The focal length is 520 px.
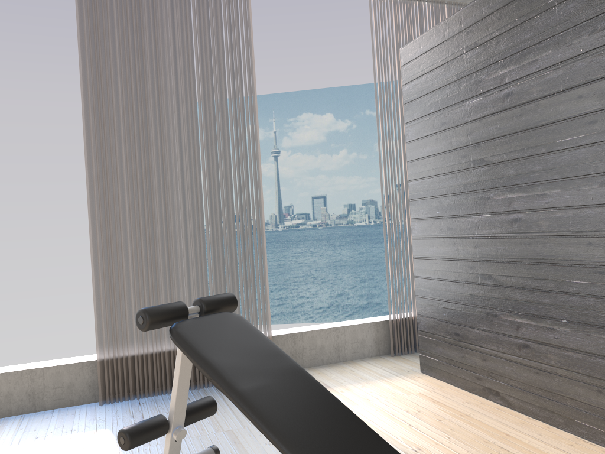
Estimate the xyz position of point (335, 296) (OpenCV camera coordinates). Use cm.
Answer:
(209, 435, 3284)

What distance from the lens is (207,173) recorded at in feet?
11.3

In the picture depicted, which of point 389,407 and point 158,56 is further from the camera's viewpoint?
point 158,56

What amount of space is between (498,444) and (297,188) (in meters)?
31.1

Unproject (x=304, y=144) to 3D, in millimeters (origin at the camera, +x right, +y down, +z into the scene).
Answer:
(131, -5210, 33123)

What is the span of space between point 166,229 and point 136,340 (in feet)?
2.38

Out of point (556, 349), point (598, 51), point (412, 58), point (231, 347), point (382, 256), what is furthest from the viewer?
point (382, 256)

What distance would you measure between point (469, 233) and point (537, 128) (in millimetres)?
705

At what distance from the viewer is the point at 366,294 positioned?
32.5 meters

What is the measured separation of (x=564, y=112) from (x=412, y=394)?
1.71 meters

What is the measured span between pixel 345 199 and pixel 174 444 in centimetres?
3092

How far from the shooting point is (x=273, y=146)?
110 ft

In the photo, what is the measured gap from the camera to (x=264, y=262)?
141 inches

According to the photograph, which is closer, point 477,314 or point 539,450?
point 539,450

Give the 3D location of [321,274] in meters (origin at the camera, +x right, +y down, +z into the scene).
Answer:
(1.21, 2.99, 32.97)

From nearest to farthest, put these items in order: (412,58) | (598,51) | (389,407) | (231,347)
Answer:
(231,347), (598,51), (389,407), (412,58)

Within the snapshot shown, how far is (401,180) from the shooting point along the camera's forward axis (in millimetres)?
3976

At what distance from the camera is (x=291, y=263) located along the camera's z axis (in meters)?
33.3

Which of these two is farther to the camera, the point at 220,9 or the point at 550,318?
the point at 220,9

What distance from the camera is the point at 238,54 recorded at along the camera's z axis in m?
3.55

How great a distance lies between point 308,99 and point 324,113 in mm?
1325

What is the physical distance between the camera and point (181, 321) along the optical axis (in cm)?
187

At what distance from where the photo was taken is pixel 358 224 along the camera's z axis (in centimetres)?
3260
